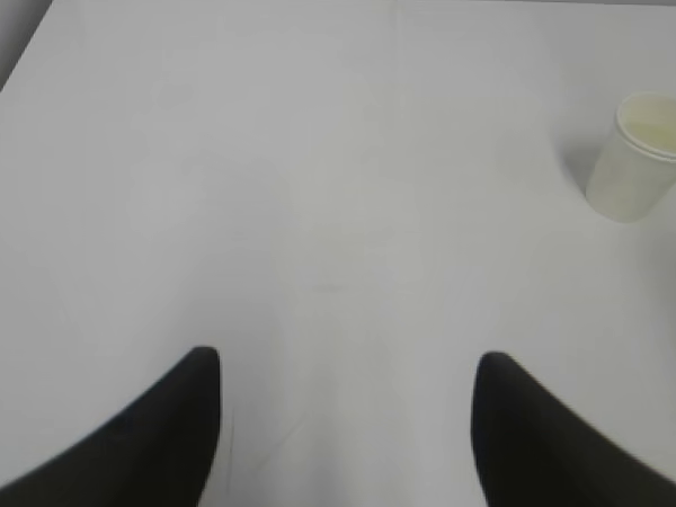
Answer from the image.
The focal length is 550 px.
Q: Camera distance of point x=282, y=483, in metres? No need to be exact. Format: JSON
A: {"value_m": 0.32}
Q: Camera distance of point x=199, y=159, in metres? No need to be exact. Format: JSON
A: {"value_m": 0.48}
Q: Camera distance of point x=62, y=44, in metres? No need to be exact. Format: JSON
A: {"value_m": 0.57}
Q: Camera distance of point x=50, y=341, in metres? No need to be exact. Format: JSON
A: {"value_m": 0.37}
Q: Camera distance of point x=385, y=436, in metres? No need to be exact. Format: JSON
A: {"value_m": 0.34}
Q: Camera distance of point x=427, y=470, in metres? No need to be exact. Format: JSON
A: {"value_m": 0.33}
